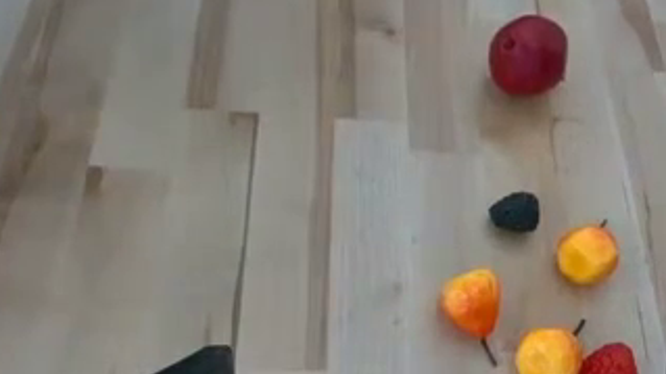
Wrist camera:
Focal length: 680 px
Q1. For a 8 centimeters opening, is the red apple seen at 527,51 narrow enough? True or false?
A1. true

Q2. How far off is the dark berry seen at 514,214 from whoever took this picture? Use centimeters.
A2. approximately 36.2 centimeters

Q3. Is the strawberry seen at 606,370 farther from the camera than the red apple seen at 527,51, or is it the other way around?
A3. the red apple

